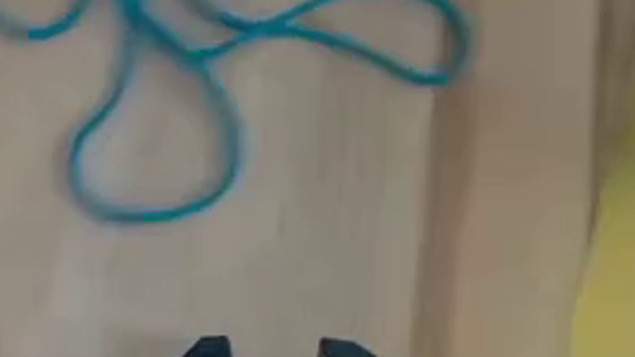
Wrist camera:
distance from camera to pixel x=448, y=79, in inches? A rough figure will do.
~8 in
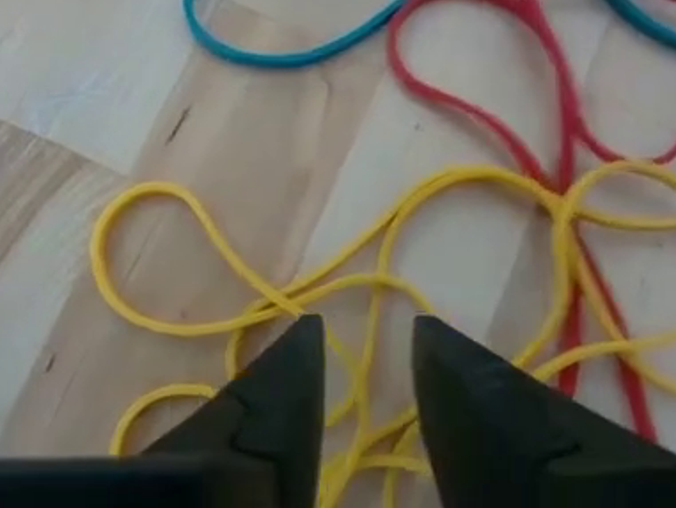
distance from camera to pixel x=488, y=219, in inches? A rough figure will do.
~5 in
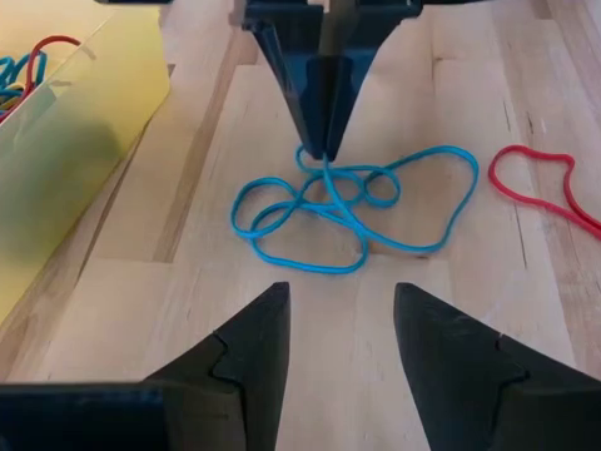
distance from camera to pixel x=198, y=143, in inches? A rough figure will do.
~9 in
